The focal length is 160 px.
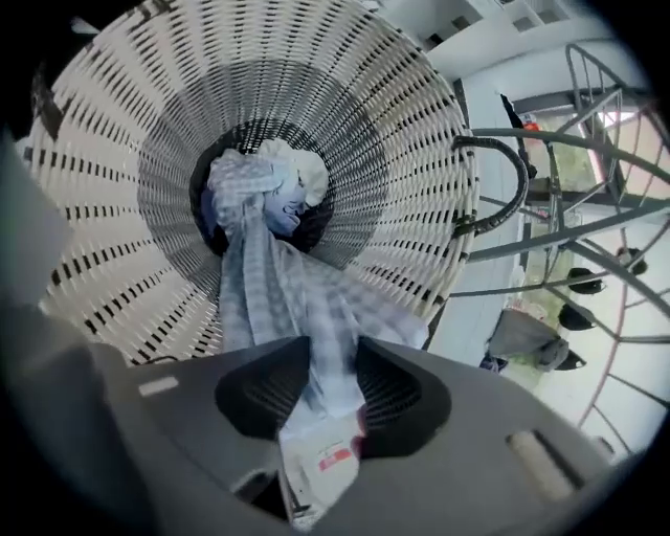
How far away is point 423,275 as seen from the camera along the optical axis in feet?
0.46

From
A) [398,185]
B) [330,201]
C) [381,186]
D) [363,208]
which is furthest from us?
[330,201]

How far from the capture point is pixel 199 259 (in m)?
0.22

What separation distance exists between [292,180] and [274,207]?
7.7 centimetres

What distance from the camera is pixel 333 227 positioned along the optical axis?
0.35 m

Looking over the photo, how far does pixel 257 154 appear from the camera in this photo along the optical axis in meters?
0.30

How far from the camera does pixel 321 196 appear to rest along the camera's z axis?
0.37 m

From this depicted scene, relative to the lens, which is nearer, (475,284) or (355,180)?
(355,180)

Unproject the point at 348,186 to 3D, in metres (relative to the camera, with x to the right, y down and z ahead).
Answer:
(0.028, -0.160, 0.321)

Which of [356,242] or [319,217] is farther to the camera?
[319,217]

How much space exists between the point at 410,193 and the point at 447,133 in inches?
3.74

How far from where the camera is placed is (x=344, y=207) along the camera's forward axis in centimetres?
33.0

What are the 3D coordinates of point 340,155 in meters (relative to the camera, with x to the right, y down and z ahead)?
(0.012, -0.229, 0.305)

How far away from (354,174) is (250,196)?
0.732 feet

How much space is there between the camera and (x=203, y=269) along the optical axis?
20.9 centimetres

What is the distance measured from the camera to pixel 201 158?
23.2 cm

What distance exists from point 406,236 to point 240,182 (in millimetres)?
321
